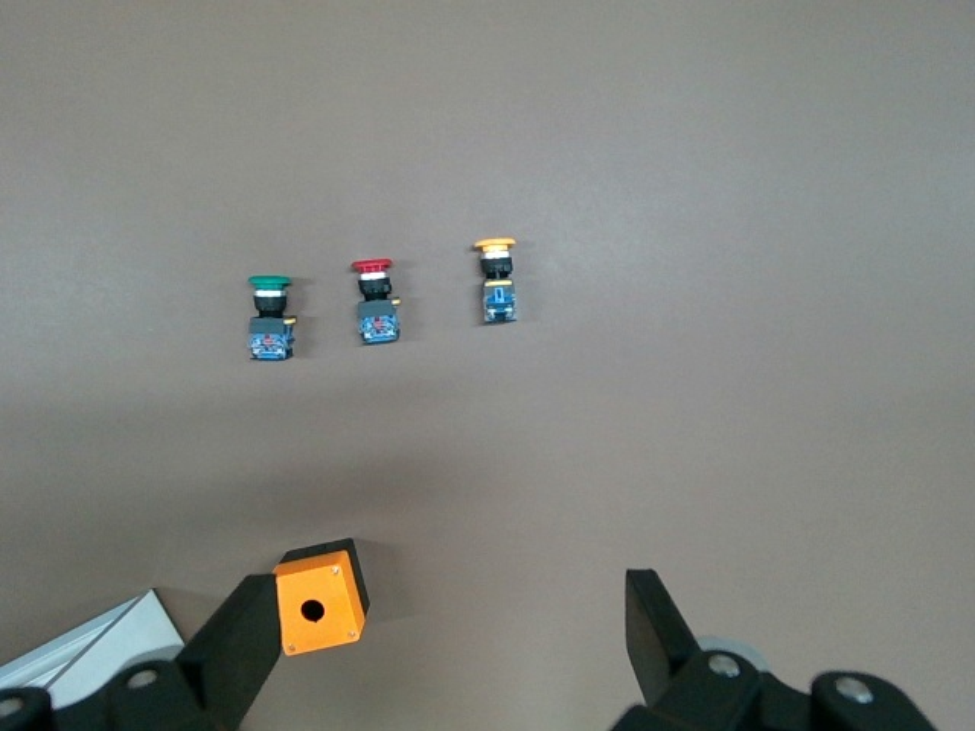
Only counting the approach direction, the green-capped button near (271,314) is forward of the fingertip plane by 39.5 centimetres.
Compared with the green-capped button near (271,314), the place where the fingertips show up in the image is lower.
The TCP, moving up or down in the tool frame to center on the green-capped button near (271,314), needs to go 6.4 centimetres up.
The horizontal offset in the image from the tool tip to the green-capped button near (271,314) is 18.9 centimetres left.
